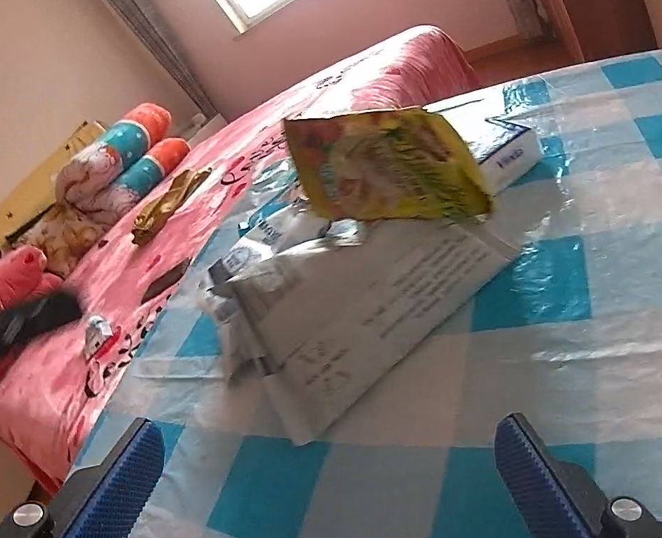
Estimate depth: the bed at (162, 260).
About 37.8 inches
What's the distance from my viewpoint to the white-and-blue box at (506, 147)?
About 9.5 inches
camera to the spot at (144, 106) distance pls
About 86.0 inches
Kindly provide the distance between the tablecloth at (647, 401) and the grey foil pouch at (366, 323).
About 4.8 inches
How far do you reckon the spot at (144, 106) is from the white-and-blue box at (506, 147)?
About 95.3 inches
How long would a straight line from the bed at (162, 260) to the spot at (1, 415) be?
About 33.6 inches
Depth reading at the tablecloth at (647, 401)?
About 4.7 inches
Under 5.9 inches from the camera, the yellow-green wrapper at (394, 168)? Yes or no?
No
